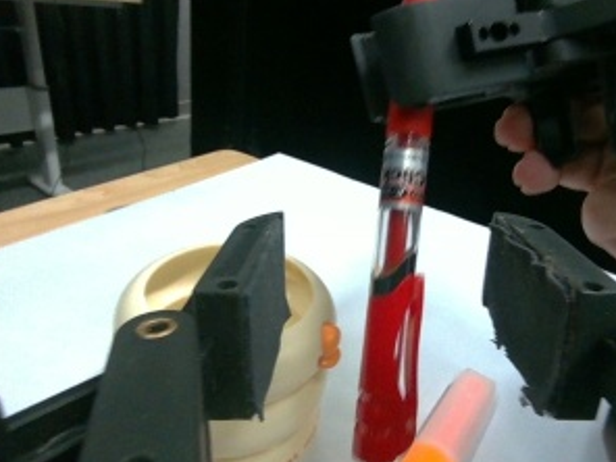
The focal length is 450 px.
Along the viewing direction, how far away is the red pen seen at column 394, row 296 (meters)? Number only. 0.114
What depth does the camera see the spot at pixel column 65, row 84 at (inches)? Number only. 84.8
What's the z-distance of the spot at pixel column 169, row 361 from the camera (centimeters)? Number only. 6.5
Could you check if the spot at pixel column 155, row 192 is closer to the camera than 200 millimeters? Nope
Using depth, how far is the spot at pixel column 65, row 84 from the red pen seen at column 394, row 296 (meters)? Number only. 2.428
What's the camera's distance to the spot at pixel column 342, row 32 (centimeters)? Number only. 108.6
